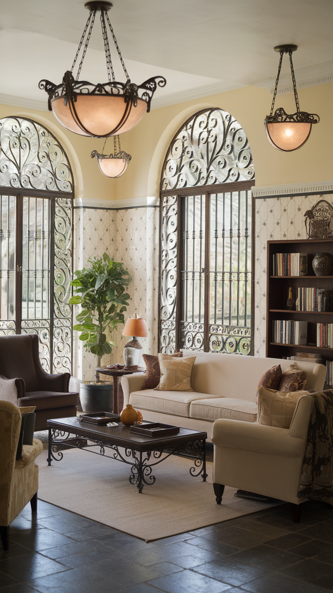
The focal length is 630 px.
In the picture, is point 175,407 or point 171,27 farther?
point 175,407

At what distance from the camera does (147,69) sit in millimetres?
7582

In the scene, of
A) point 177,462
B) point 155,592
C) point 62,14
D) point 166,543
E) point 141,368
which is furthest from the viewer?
point 141,368

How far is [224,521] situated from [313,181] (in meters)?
3.80

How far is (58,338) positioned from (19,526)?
16.4 feet

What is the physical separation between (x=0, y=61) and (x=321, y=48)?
3.61 meters

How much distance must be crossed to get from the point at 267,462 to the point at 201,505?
2.14 feet

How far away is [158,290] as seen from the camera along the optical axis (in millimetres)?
9070

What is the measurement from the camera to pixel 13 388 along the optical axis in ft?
22.0

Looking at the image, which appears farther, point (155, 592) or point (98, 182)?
point (98, 182)

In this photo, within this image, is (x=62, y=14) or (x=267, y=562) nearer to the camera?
(x=267, y=562)

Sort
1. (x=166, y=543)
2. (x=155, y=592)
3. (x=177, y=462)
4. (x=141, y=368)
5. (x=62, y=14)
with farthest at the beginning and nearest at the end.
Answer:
(x=141, y=368) → (x=177, y=462) → (x=62, y=14) → (x=166, y=543) → (x=155, y=592)

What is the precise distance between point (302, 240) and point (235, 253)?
1463mm

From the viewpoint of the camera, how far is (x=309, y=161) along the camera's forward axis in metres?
6.85

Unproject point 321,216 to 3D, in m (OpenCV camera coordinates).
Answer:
(1.63, -0.84, 6.68)

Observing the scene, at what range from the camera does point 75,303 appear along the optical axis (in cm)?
889

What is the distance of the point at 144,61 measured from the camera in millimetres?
6316

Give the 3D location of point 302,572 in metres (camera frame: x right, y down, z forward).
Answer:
(0.79, 1.62, 3.72)

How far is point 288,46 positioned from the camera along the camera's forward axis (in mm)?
5844

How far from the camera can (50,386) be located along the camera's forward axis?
289 inches

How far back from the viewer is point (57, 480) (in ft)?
18.1

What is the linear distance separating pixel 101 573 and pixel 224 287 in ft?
16.2

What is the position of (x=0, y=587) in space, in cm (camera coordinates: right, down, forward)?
(-90, 159, 346)
